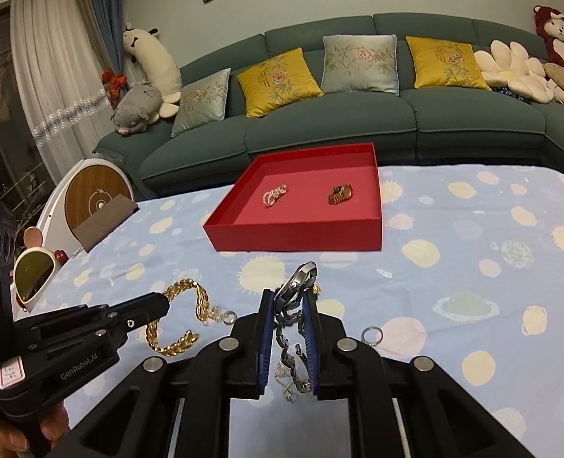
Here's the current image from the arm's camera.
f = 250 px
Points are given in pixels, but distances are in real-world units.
Input: Between pixel (271, 25) and pixel (142, 150), how far is it?
Output: 119.2 centimetres
Input: How much distance separates the camera from pixel (271, 25)?
Output: 128.9 centimetres
Input: Okay, how far behind pixel (334, 377) does pixel (106, 339) sit?
Output: 3.1 centimetres
Input: Judge whether pixel (142, 150) lies more than 300 centimetres away from the camera. Yes or no?
Output: no
Input: Depth of pixel (287, 73) from the viewer?
Output: 117.6 centimetres
Input: Please determine how far apart pixel (287, 73) and pixel (130, 287) are.
Output: 127.7 centimetres
Input: Find the distance between pixel (158, 261) and the camera.
Output: 40.1 centimetres
Input: Checking: how far is pixel (130, 287) from my camera right now?
Output: 36.0 centimetres
